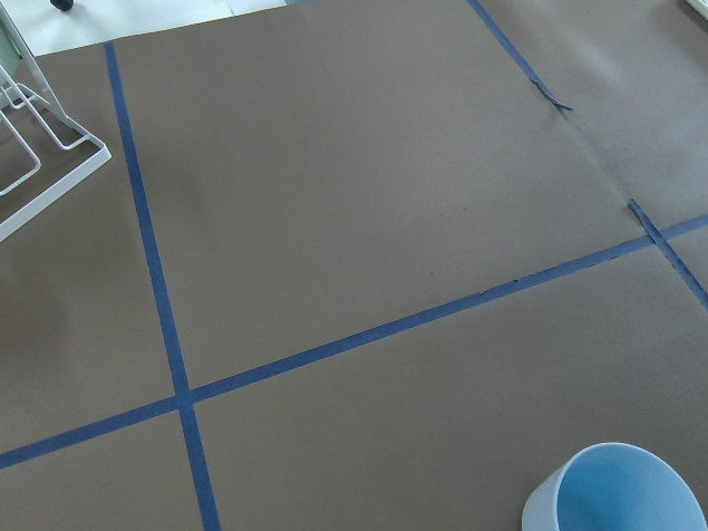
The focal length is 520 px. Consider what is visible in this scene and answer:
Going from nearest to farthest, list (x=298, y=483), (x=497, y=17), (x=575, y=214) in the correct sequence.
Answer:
(x=298, y=483)
(x=575, y=214)
(x=497, y=17)

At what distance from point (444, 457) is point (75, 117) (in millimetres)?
438

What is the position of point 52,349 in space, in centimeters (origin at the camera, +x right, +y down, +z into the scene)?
(-21.7, 6.1, 37.3)

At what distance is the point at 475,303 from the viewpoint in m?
0.402

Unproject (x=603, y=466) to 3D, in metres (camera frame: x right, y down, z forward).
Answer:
(0.140, 0.113, 0.290)

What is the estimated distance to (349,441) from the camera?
0.348 meters

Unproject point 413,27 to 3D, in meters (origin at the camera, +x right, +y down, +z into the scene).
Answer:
(0.064, -0.258, 0.564)

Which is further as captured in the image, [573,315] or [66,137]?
[66,137]

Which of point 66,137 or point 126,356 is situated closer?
point 126,356

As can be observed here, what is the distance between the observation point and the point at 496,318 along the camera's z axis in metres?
0.396

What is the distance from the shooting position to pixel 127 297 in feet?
1.295

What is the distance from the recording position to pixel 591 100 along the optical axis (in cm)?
51.8

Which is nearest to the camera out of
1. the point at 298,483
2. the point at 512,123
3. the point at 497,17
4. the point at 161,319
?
the point at 298,483

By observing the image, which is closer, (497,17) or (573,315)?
(573,315)

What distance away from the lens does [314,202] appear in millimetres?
445

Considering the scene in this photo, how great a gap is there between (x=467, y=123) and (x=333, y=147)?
0.432ft

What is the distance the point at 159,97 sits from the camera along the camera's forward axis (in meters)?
0.499

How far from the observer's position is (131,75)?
1.683 feet

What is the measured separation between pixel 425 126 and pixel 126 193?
10.83 inches

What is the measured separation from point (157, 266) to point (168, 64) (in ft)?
0.769

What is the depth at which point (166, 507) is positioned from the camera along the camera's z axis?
1.066ft

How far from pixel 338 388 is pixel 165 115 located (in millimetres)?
307

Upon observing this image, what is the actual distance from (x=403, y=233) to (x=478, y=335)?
104 mm
